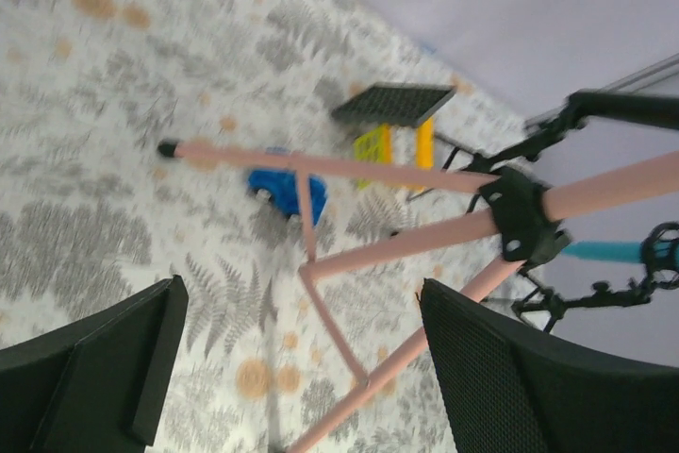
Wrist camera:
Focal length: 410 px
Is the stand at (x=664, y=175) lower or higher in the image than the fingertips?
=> higher
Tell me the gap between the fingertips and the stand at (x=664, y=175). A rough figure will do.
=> 0.19 m
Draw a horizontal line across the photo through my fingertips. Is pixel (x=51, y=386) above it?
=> no
